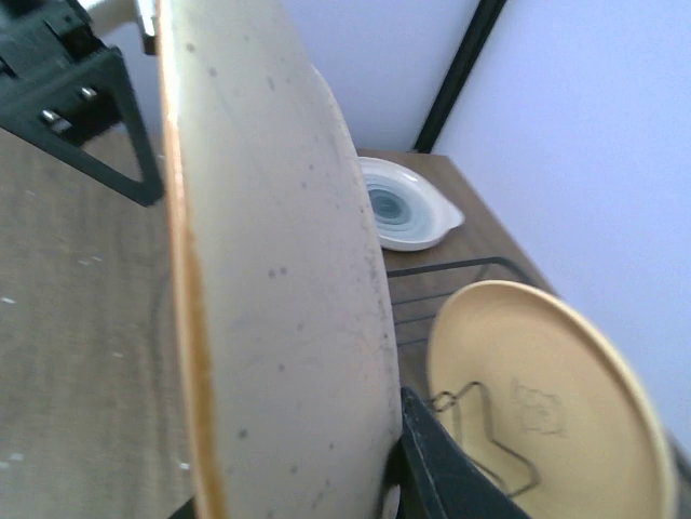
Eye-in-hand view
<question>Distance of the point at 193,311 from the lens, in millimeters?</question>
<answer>About 47 mm</answer>
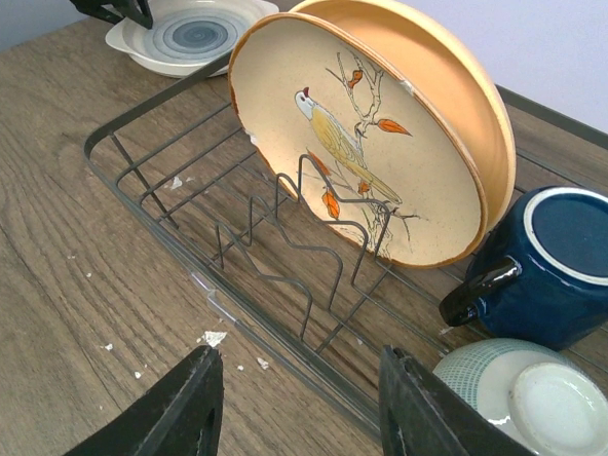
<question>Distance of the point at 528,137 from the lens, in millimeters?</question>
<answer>About 442 mm</answer>
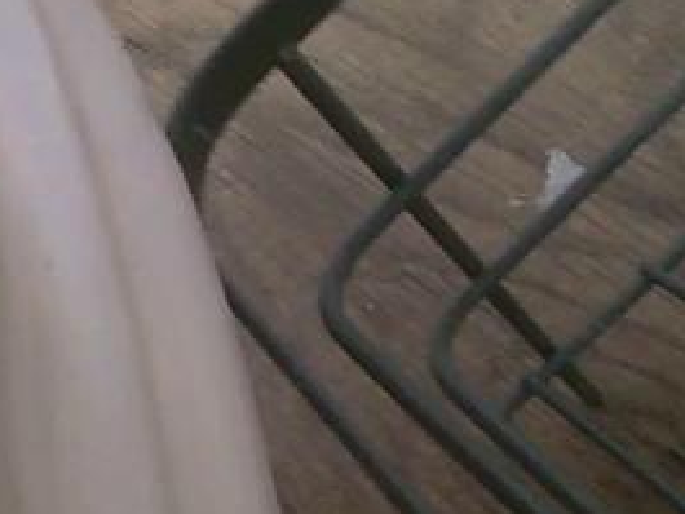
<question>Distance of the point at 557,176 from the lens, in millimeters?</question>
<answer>About 242 mm</answer>
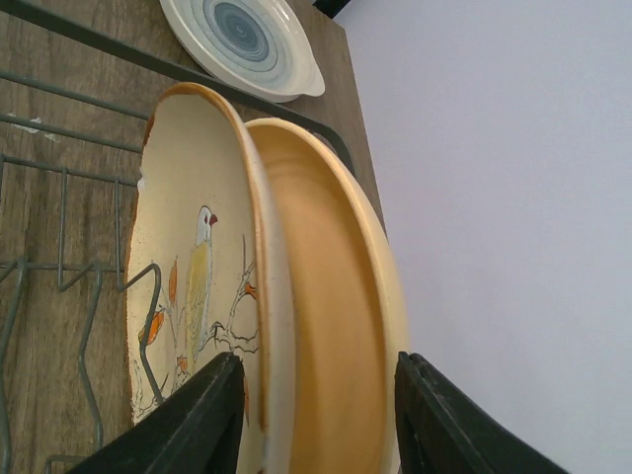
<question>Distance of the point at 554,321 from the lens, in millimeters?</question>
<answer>About 334 mm</answer>
